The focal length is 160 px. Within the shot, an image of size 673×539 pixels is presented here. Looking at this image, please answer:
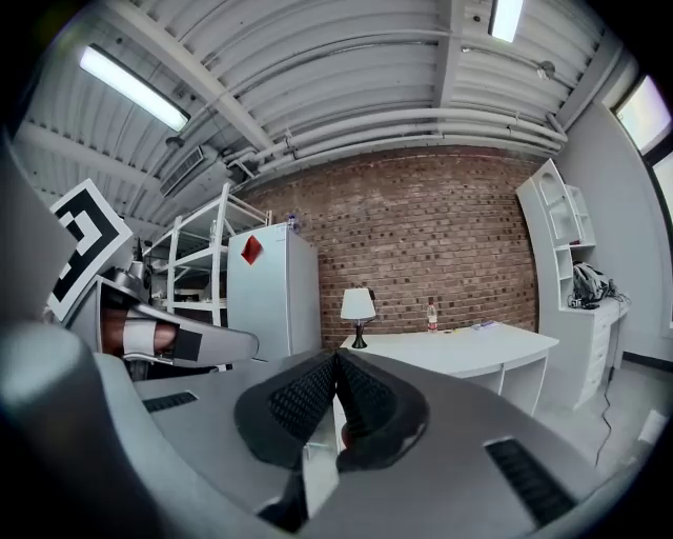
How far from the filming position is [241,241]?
3.230 ft

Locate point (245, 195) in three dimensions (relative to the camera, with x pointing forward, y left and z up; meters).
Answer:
(1.914, 1.247, 1.028)

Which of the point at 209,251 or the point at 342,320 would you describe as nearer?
the point at 209,251

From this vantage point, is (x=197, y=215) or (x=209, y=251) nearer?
(x=209, y=251)

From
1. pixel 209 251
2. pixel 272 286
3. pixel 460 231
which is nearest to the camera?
pixel 272 286

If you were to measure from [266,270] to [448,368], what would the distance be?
1032 millimetres

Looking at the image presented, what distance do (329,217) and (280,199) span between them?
0.695m

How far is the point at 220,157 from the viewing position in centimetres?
145.4

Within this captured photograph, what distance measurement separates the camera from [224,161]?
4.850 ft

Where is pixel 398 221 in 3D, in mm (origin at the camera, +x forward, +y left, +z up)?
(1304, -546, 418)

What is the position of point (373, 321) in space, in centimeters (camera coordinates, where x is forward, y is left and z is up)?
(126.2, -31.7, -43.4)

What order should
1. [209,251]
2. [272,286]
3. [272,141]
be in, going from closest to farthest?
[272,286] < [209,251] < [272,141]

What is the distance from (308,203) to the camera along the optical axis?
62.22 inches

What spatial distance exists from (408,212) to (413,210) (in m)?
0.053

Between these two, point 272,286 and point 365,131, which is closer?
point 272,286

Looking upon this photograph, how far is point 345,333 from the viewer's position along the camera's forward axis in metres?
1.315

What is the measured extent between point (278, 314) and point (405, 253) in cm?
106.8

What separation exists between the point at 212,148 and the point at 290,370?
2.416m

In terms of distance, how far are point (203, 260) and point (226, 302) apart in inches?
20.21

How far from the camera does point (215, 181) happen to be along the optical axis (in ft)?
5.419

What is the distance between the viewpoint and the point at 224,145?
4.763ft

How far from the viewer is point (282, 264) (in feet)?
2.858

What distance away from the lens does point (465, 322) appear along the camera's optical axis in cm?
104.6
